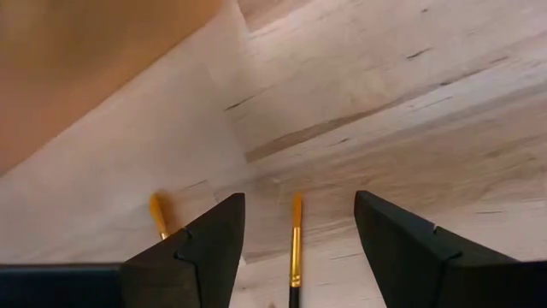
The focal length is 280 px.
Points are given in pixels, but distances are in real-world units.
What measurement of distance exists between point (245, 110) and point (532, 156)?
0.339ft

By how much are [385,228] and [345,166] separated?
3.3cm

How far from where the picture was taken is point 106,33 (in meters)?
0.119

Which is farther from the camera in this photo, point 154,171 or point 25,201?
point 25,201

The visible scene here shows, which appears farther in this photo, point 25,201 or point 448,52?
point 25,201

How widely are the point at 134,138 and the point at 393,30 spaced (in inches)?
4.66

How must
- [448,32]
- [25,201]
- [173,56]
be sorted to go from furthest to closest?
1. [25,201]
2. [173,56]
3. [448,32]

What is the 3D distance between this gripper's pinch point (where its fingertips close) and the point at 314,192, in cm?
0.7

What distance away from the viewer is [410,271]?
0.070 metres

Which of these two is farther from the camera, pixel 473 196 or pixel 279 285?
pixel 279 285

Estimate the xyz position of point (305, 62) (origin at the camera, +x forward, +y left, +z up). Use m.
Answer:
(0.104, -0.010, 0.034)

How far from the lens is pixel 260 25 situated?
0.105 meters

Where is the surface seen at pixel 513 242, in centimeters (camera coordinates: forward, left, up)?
(10.0, -8.6, -3.3)

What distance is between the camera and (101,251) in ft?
0.500

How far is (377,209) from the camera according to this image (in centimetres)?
8.7

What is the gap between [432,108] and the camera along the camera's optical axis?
3.81 inches

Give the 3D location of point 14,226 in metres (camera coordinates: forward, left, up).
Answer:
(0.165, 0.160, -0.044)

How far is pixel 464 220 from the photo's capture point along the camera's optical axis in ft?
0.337

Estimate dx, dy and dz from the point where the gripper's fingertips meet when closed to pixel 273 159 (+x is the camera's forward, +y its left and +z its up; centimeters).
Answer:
(0.6, 1.3, 1.6)

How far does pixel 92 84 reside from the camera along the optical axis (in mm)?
128

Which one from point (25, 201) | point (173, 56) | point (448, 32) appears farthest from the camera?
point (25, 201)

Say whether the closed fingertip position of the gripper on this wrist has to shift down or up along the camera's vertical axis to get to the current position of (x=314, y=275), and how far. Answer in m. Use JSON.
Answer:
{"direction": "down", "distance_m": 0.036}

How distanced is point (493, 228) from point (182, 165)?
0.419ft

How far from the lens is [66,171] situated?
5.71 inches

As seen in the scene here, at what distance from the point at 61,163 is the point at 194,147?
80 mm

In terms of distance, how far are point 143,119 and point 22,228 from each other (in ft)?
0.380

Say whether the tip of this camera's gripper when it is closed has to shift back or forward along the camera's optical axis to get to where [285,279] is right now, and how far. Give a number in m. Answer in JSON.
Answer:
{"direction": "forward", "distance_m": 0.018}
